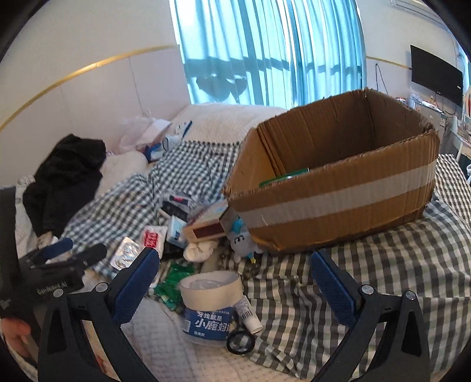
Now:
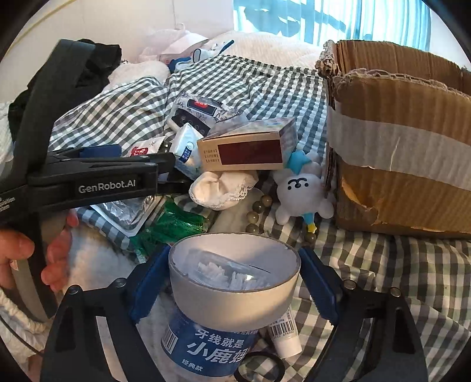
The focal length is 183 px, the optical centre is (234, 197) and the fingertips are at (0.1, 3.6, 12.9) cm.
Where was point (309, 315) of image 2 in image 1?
[263, 307]
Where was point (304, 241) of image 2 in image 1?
[252, 268]
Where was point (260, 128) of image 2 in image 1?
[212, 216]
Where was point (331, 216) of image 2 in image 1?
[263, 251]
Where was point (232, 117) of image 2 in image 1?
[199, 204]
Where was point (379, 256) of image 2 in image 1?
[303, 265]
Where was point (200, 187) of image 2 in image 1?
[188, 252]
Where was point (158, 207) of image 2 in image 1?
[167, 268]
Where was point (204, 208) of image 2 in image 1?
[194, 263]
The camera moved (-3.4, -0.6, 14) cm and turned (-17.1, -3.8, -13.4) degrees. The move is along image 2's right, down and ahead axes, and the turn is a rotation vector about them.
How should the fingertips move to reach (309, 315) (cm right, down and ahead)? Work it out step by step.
Match in image 1: (263, 307)
Lens distortion: large, but it has little effect on this depth
Corrected for the turn = (263, 307) rotated by (17.1, 3.8, 13.4) degrees = (254, 248)
Parallax in y = 248 − 315 = -67 px
Pixels from centre = 248 − 197 = 51 px
Depth = (focal length × move down − pixels from centre × move ahead) / parallax = (183 × (-0.6) − 51 × 14) / (-67) = (-109.8 − 714) / (-67) = -823.8 / (-67) = 12.3 cm
Right of the camera ≈ 6.4 cm
Down from the camera ≈ 10.2 cm
From the fingertips = (right, down, depth) − fingertips = (6.4, 10.2, 12.3) − (0.1, 3.6, 12.9) = (6.3, 6.6, -0.6) cm
Between the fingers? no
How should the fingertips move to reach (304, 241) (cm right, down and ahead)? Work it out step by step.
Match in image 1: (252, 268)
Lens distortion: too large to triangulate
Depth by eye ≈ 15.5 cm
Right of the camera ≈ 6.4 cm
Down from the camera ≈ 4.0 cm
From the fingertips = (right, down, depth) − fingertips = (6.4, 4.0, 15.5) − (0.1, 3.6, 12.9) = (6.3, 0.4, 2.6) cm
Between the fingers? no
